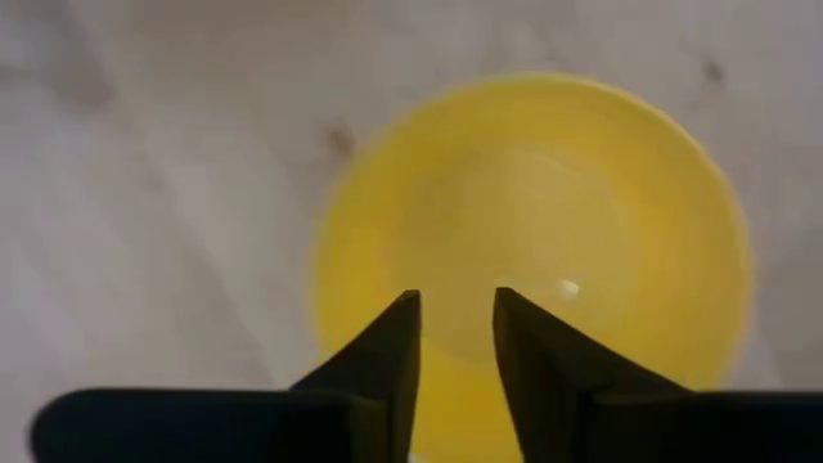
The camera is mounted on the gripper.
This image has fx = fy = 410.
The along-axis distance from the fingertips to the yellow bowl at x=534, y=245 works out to 46 mm.
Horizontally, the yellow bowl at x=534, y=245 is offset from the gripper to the right.
